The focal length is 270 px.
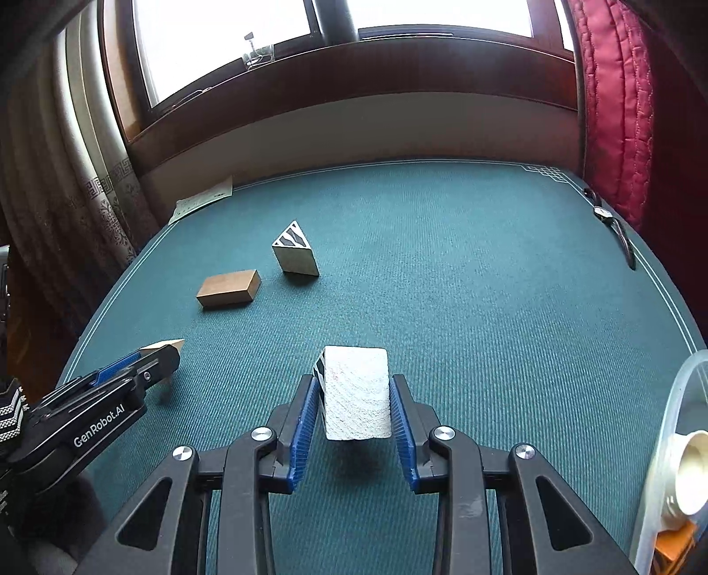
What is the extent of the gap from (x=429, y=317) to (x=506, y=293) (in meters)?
0.066

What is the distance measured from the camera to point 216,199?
0.437m

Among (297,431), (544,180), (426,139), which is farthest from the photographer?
(426,139)

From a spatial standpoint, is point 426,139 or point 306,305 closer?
point 306,305

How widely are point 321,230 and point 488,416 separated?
0.239 metres

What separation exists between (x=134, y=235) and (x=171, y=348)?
0.676m

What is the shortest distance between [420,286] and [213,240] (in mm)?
283

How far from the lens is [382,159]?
16.49 inches

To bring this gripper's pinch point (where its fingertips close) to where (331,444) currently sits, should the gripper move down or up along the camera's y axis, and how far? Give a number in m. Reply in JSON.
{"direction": "down", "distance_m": 0.036}

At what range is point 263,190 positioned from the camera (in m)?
0.415

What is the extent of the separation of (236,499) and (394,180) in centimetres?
38.5

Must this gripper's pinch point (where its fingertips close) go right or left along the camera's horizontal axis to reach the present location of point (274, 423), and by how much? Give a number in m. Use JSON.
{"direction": "left", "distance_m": 0.028}

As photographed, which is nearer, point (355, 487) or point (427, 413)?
point (427, 413)

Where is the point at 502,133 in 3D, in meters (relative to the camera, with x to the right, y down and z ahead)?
(0.268, -0.322, 0.364)

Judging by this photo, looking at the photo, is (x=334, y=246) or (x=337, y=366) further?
(x=334, y=246)

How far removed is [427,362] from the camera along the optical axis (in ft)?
0.522

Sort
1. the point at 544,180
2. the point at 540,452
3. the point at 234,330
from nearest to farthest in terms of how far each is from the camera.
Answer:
the point at 540,452 → the point at 234,330 → the point at 544,180

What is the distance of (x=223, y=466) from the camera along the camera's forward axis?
0.063 m

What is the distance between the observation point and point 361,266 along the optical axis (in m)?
0.230

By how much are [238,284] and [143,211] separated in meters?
0.624

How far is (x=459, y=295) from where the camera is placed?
0.621ft

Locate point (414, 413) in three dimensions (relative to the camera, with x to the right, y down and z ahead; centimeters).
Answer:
(2.0, 3.5, 8.8)

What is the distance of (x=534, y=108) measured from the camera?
1.020 ft

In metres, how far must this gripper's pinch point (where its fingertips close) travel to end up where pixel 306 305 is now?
0.098

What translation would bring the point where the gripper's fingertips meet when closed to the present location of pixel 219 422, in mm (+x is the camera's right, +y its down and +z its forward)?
(-90, 36, 22)

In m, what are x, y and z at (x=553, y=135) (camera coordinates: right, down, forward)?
(0.375, -0.333, 0.331)

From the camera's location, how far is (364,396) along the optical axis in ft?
0.362
